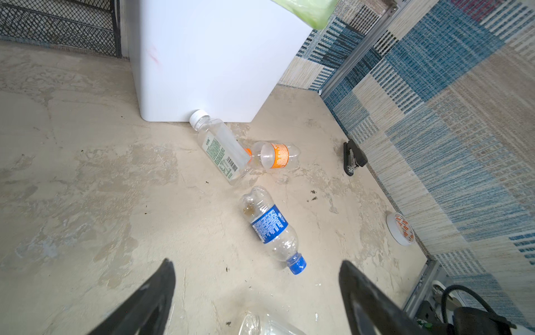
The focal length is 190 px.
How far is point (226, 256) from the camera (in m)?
0.317
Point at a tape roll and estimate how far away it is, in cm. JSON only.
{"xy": [401, 229], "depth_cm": 57.6}
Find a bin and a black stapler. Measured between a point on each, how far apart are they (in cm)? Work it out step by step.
Bin: pixel (217, 57), depth ≈ 31.0 cm
Black stapler: pixel (353, 158), depth ≈ 63.4 cm
Difference across the image ≈ 42.0 cm
Depth difference = 63.4 − 31.0 = 32.4 cm
Straight-line distance = √(difference across the image² + depth difference²) = √(42.0² + 32.4²) = 53.0 cm
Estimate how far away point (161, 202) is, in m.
0.311
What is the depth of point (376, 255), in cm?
49.5
